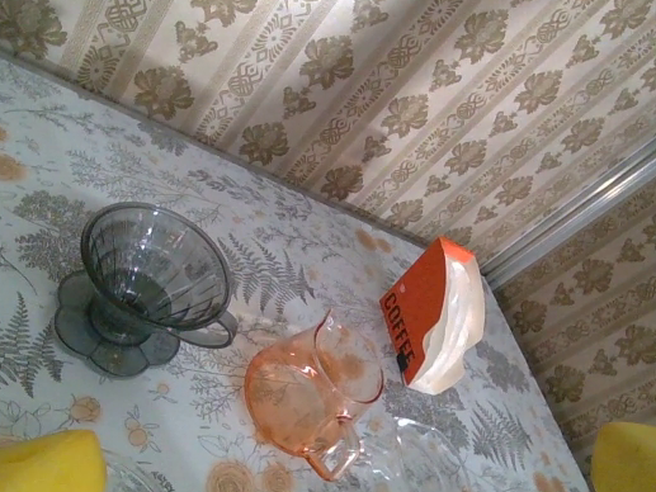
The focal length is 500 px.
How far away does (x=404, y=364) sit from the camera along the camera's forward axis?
1.892 ft

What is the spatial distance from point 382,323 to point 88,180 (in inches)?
14.39

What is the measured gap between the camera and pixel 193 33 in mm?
542

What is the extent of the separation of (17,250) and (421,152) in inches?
21.36

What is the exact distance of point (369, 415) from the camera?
1.632 ft

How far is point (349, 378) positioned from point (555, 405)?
0.517m

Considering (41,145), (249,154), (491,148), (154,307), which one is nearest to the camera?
(154,307)

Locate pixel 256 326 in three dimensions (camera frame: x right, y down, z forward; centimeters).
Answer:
(-6.8, 7.8, 47.4)

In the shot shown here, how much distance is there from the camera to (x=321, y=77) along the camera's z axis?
24.10 inches

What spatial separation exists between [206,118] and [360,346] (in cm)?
33.6

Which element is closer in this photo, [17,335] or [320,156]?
[17,335]

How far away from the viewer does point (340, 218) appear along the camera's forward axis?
71.9 cm

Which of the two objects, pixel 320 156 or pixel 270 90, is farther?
pixel 320 156

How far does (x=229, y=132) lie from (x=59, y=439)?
59.1 cm

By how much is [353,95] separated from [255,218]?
8.17 inches

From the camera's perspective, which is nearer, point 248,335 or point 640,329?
point 248,335

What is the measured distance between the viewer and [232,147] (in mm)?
660

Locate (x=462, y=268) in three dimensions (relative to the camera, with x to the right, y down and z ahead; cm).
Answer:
(15.4, 2.6, 56.2)

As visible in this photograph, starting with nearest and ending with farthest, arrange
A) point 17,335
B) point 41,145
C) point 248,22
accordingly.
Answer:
point 17,335, point 41,145, point 248,22

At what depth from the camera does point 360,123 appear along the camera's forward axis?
677mm

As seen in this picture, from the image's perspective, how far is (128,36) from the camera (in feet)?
1.737

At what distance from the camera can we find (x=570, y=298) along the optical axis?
87.7cm

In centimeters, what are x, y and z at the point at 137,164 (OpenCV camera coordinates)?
(-19.3, -8.3, 50.9)
